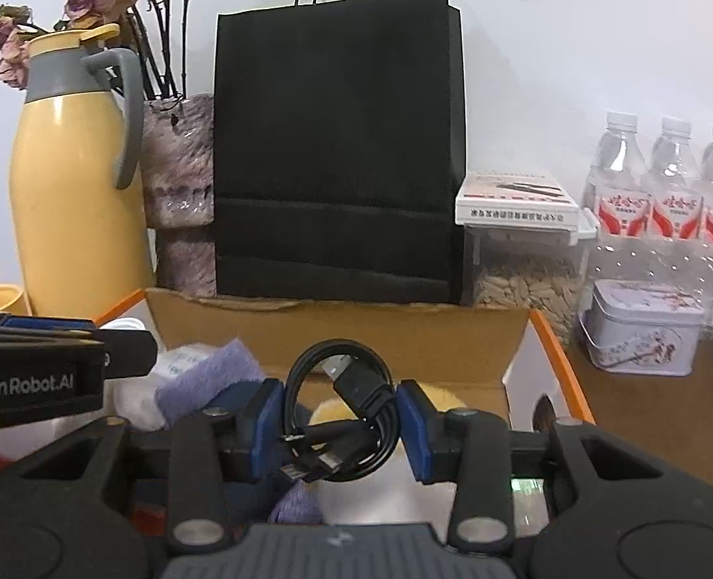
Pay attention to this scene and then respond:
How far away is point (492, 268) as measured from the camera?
0.420 metres

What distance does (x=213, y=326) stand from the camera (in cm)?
39.6

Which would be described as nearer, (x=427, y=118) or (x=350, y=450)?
(x=350, y=450)

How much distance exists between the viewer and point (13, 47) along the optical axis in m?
0.383

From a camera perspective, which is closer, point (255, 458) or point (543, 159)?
point (255, 458)

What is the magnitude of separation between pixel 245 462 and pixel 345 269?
15.25 inches

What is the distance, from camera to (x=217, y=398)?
289 millimetres

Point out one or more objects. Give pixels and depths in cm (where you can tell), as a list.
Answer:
- tin (643, 336): 37.1 cm
- coiled black cable (344, 410)
- box (338, 323): 37.6 cm
- purple cloth (208, 375): 30.0 cm

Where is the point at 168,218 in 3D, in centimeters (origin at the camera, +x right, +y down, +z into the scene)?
(-20.8, -7.8, 50.5)

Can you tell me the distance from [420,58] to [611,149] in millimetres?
219

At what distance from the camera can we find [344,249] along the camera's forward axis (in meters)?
0.467

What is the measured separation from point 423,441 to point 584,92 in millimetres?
475

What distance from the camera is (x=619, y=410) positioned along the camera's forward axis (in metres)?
0.338

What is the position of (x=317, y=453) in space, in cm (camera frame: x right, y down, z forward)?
(-1.1, 4.8, 13.5)

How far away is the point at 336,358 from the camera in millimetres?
163

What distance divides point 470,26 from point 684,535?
0.521m

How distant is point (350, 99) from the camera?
42.0 cm

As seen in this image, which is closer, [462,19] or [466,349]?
[466,349]
